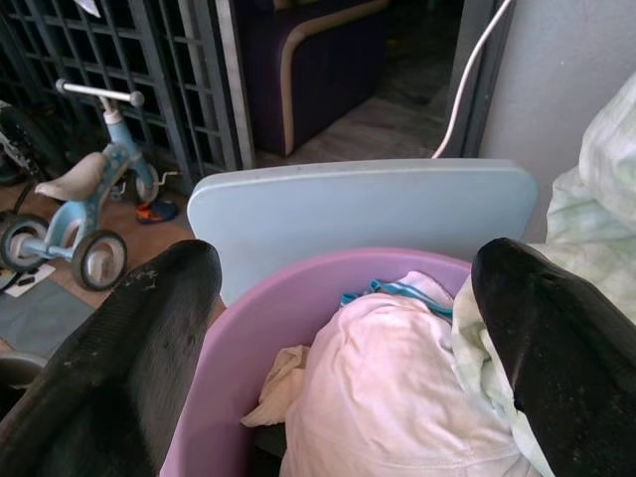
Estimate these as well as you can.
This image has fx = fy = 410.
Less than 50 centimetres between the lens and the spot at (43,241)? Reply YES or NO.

NO

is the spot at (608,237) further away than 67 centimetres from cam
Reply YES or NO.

NO

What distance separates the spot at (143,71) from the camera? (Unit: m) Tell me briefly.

The z-distance from the camera to the spot at (143,71) is 1.24 metres.

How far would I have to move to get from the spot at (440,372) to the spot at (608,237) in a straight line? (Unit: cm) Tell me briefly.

The Euclidean distance from the spot at (440,372) to the spot at (608,237) measures 15 centimetres.

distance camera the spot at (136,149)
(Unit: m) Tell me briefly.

In this image, the depth of the spot at (136,149) is roughly 1.29 metres.

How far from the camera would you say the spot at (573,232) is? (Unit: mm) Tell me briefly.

From where the picture was taken, the spot at (573,232) is about 295 millimetres away.

